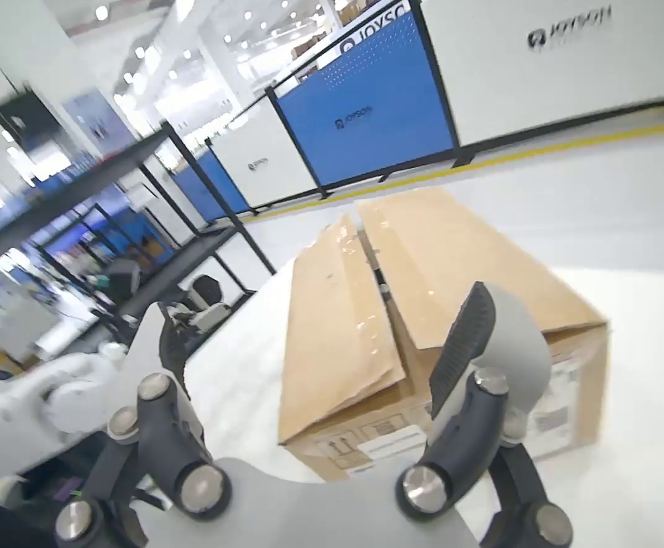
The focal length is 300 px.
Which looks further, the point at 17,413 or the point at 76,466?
the point at 76,466

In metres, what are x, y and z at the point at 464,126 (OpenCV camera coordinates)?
(0.945, -1.045, 2.127)

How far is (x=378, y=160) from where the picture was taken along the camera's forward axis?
2.653 meters

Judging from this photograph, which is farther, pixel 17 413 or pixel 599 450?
pixel 17 413

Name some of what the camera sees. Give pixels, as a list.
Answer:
- box (422, 242)

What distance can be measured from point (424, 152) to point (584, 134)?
1040mm

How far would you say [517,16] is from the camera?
1.557 meters

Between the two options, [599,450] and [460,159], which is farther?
[460,159]

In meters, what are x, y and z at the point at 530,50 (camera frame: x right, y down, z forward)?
(1.148, -1.286, 1.640)

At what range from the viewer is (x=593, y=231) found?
119.6cm

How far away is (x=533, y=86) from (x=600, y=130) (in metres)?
0.473

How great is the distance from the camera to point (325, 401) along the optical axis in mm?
234

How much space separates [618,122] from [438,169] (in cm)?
113.3

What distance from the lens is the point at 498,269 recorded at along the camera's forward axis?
10.02 inches

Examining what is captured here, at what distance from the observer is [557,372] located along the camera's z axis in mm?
216

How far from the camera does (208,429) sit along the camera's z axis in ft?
1.711

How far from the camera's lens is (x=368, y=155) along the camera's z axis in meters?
2.666

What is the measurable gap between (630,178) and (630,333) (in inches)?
59.97
